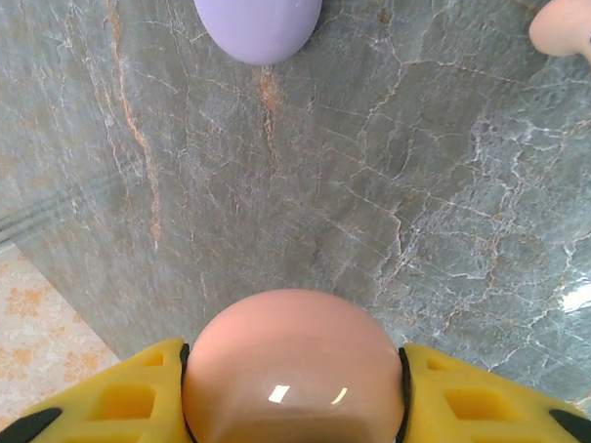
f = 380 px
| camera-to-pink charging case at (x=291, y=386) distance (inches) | 2.7 |
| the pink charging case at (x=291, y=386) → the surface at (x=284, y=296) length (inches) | 0.7 |
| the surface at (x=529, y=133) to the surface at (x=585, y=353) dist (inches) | 3.3 |
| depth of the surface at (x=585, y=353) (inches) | 5.2 |
